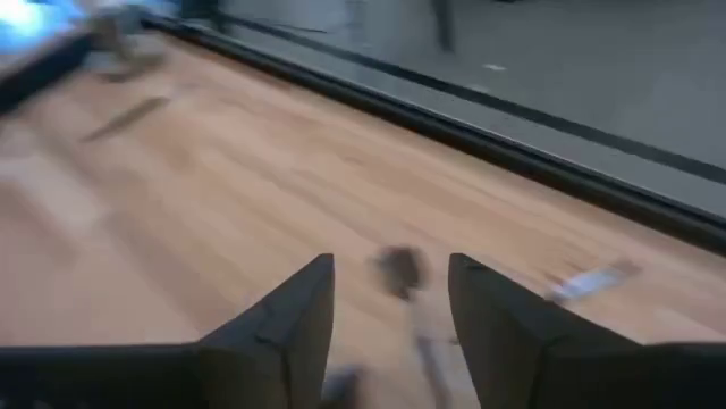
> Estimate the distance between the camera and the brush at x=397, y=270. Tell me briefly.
Depth: 31 centimetres.
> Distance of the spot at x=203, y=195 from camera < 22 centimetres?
no
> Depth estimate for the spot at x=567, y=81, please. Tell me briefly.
160 centimetres from the camera.
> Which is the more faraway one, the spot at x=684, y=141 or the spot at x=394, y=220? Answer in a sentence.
I think the spot at x=684, y=141.
